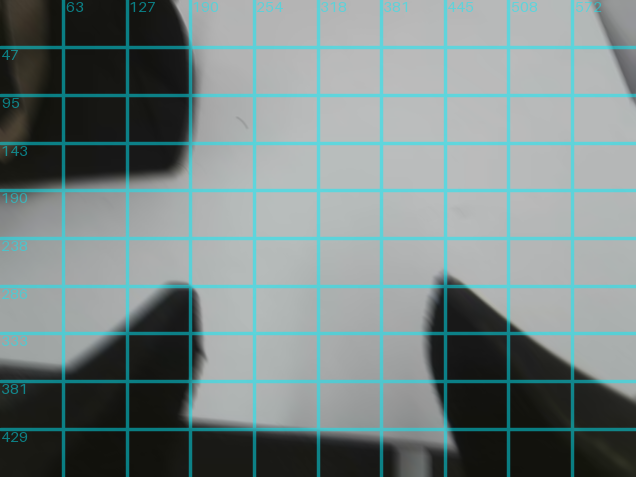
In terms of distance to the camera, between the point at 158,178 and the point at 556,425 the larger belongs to the point at 158,178.
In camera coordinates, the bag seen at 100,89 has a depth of 0.364m.
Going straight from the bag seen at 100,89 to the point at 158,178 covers 0.084m.
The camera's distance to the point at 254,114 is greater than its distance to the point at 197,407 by 0.132m.
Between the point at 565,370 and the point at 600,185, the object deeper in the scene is the point at 600,185.
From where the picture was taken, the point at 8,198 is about 0.413m away.
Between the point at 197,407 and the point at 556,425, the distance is 0.292m.
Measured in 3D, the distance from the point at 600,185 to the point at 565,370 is 0.368m.
